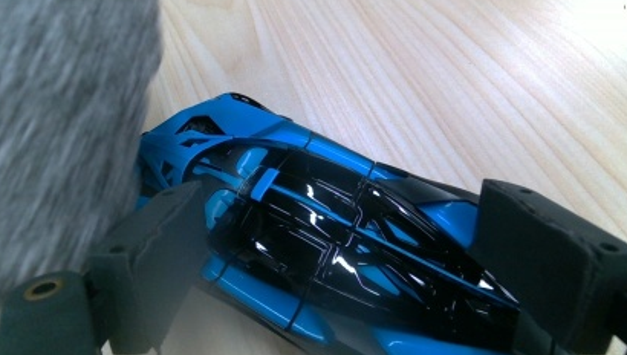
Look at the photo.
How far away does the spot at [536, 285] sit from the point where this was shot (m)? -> 0.068 meters
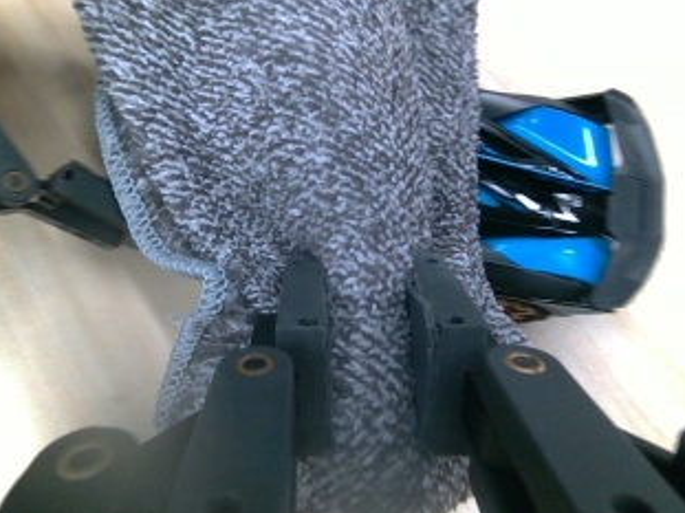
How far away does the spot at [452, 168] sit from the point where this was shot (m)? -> 0.105 meters
